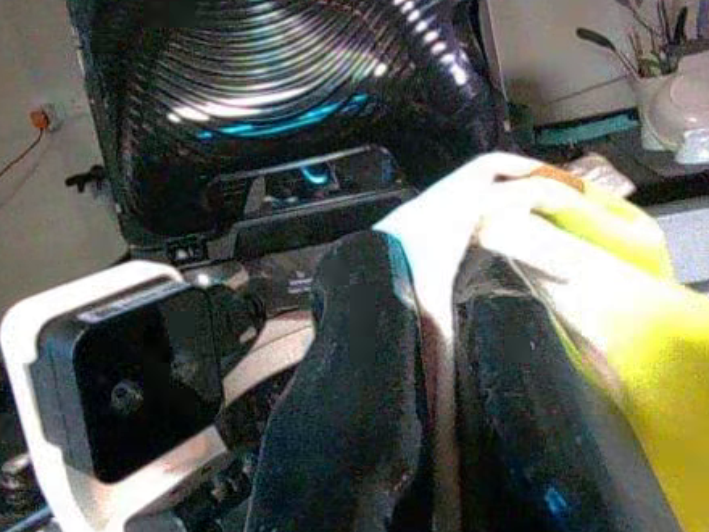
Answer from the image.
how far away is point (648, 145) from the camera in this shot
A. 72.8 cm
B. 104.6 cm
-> B.
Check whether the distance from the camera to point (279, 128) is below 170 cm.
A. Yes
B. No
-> A.
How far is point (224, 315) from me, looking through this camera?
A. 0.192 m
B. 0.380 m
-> A.
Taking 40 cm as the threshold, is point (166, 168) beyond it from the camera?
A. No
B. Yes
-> B.
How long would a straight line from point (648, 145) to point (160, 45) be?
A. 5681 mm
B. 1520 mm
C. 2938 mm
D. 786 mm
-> D.
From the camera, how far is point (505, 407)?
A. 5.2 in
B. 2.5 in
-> B.
